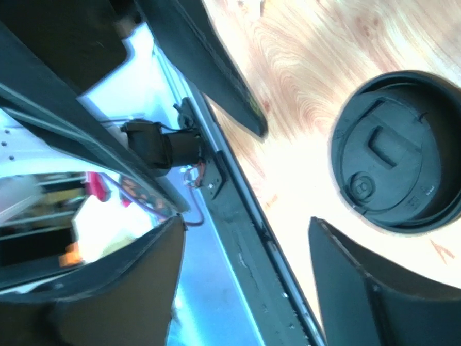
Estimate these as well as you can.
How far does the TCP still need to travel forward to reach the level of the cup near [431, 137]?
29 mm

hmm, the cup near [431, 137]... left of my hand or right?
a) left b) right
b) right

